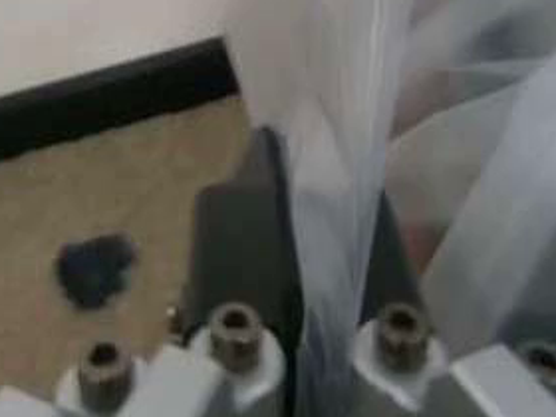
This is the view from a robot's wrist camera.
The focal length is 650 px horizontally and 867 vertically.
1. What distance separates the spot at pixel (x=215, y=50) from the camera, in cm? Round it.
It's roughly 53 cm from the lens.
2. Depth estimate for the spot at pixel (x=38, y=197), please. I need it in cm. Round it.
It's about 51 cm away.
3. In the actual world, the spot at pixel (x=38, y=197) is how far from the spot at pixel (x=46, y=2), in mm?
122 mm
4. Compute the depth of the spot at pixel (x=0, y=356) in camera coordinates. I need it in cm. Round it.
45 cm.
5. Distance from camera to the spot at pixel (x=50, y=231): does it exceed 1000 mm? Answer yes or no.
no
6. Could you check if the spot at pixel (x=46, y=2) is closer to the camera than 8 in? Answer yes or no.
no
